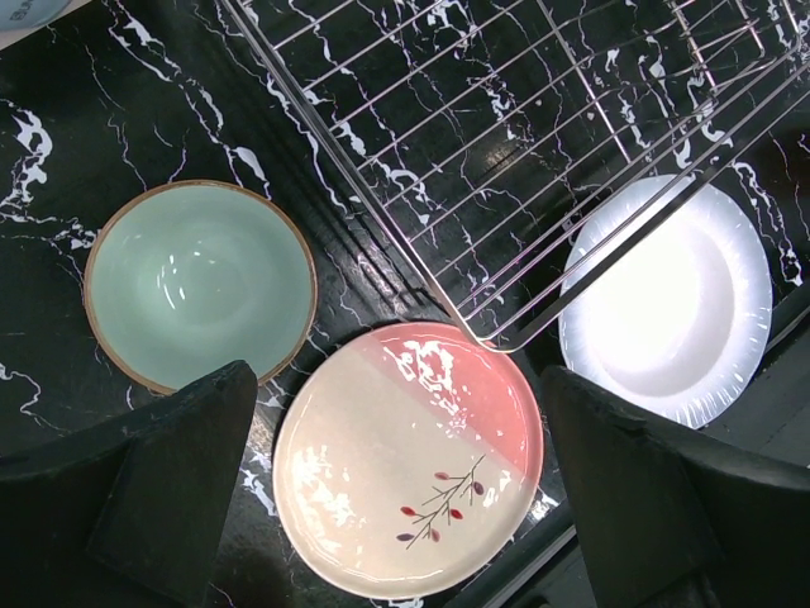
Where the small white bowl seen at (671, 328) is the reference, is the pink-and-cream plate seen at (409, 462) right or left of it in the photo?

left

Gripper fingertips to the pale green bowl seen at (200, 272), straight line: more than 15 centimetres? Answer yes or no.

yes

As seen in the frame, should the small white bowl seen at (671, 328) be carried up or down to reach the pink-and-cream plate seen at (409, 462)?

down

